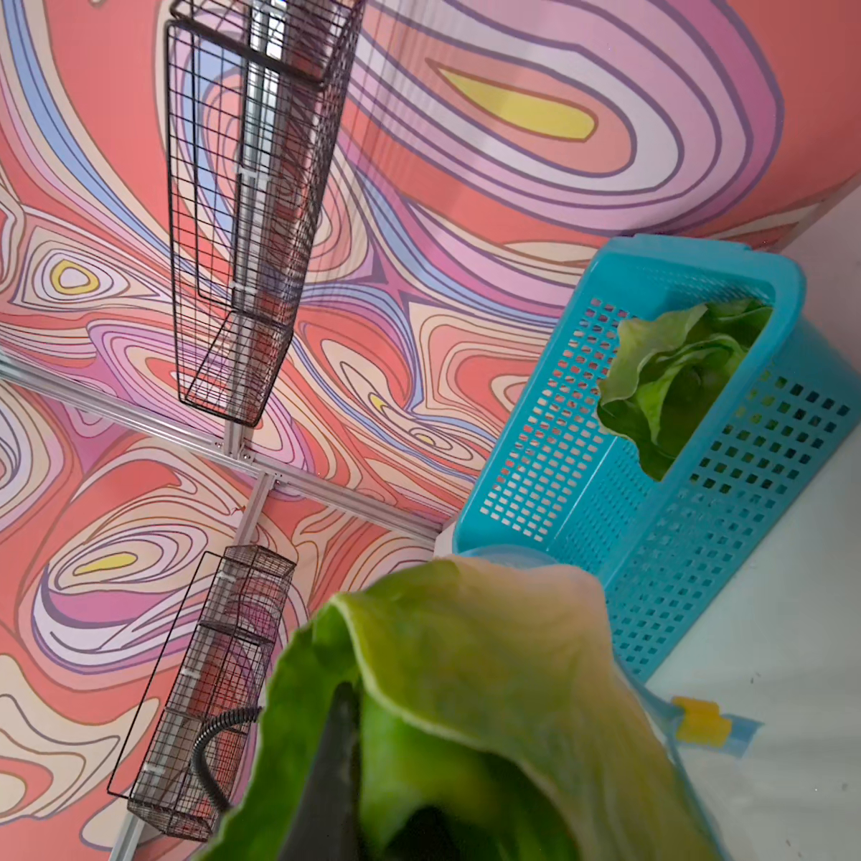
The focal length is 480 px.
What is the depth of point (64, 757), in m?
0.715
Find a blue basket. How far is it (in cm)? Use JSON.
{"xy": [565, 497], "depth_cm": 55.0}
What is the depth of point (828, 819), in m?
0.246
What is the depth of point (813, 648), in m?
0.277
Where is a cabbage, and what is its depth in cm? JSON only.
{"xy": [680, 354], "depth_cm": 30.0}
